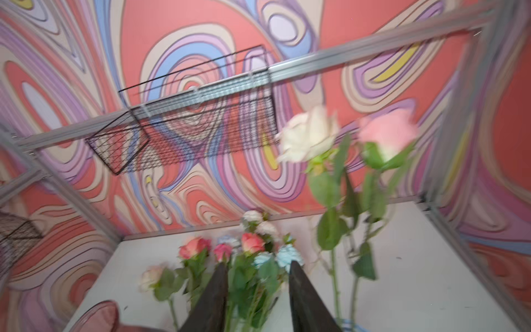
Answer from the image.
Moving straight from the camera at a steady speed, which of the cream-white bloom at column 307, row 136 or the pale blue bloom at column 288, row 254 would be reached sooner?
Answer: the cream-white bloom
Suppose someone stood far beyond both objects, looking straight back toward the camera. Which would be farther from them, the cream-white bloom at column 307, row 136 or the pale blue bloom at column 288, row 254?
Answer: the cream-white bloom
